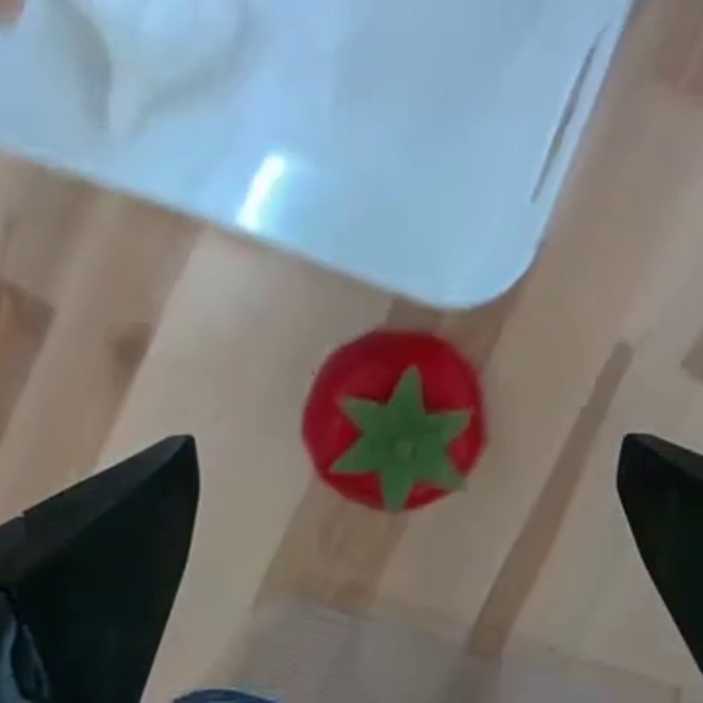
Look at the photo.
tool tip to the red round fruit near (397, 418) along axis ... 9.0 centimetres
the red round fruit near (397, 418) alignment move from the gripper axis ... right 0.4 centimetres, down 3.3 centimetres
